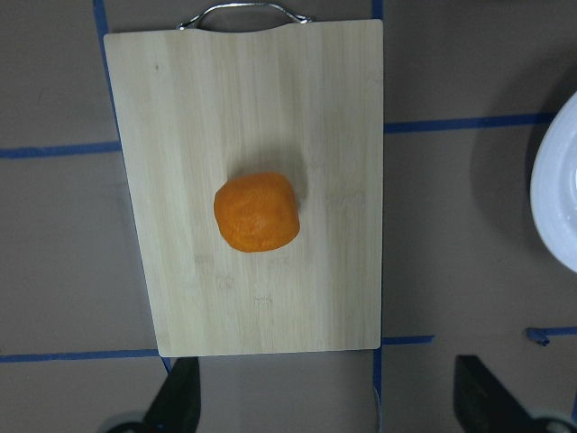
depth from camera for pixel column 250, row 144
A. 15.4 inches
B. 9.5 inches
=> A
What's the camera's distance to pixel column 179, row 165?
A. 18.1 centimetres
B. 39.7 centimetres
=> B
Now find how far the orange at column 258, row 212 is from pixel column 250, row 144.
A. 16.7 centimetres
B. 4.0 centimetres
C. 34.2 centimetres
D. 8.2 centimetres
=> D
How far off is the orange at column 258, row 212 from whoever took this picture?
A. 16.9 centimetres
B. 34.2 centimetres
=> B
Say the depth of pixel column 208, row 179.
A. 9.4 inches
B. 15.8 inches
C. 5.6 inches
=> B
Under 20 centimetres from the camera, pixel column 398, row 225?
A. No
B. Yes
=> A
